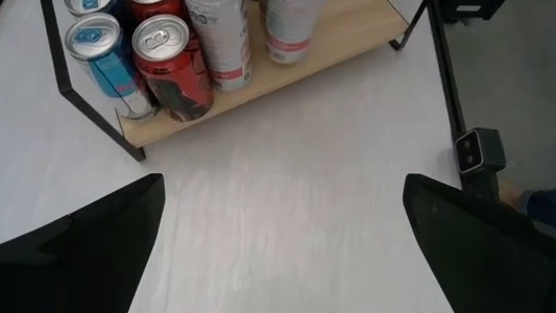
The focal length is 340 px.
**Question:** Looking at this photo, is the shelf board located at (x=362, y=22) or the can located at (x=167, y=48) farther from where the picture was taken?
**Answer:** The shelf board.

